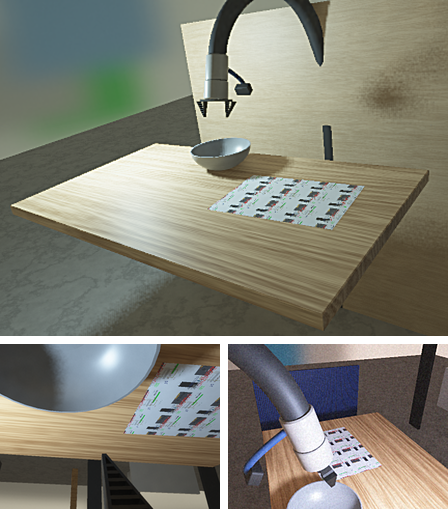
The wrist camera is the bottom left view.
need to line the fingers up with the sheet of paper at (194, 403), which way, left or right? right
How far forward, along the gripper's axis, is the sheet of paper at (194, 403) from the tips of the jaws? about 0.175 m
